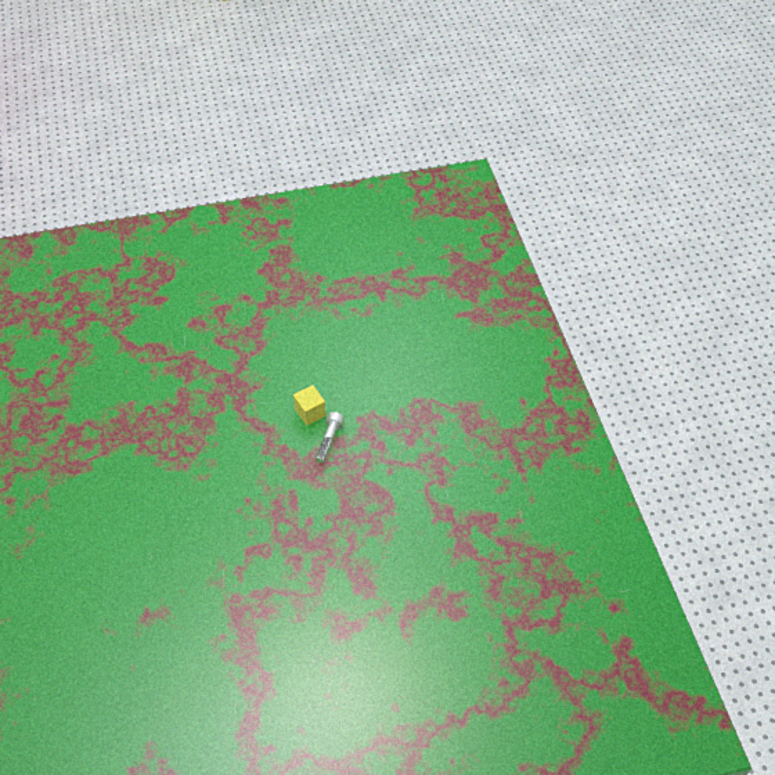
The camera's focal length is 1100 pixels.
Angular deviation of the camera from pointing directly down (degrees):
37 degrees
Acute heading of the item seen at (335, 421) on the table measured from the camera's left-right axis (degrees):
73 degrees
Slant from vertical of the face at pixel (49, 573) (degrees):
90 degrees
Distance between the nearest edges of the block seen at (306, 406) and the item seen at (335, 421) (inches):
0.3 inches
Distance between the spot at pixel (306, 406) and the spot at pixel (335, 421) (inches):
1.4 inches
